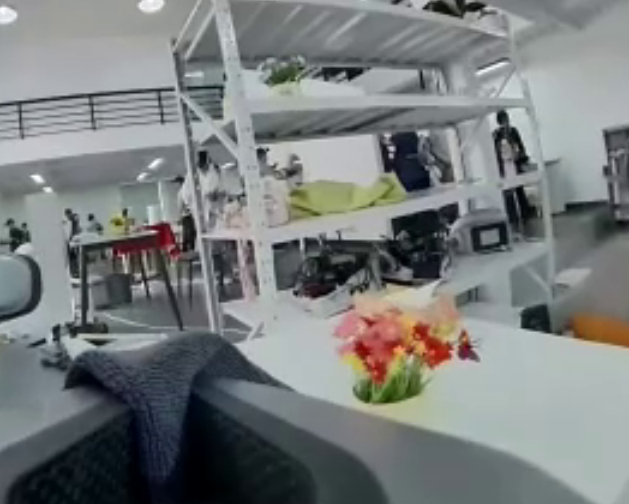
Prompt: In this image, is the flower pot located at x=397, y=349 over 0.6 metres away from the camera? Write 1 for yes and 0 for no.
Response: 0

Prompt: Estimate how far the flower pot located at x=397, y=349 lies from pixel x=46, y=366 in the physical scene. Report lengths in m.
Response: My estimate is 2.28 metres.

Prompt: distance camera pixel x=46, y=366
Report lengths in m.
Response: Looks like 1.83 metres.

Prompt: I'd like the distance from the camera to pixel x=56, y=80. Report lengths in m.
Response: It's 5.25 metres away.

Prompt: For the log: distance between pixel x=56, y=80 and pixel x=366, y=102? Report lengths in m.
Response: ~6.92 metres

